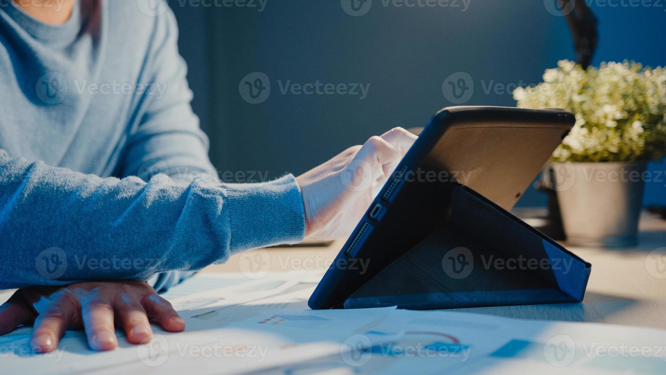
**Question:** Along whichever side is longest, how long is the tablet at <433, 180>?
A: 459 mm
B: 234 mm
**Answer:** B

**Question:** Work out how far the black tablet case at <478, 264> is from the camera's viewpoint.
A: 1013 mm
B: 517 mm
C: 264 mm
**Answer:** B

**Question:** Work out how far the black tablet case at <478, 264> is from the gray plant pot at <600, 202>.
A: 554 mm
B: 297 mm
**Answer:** B

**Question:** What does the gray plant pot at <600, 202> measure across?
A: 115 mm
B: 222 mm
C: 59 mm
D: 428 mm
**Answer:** A

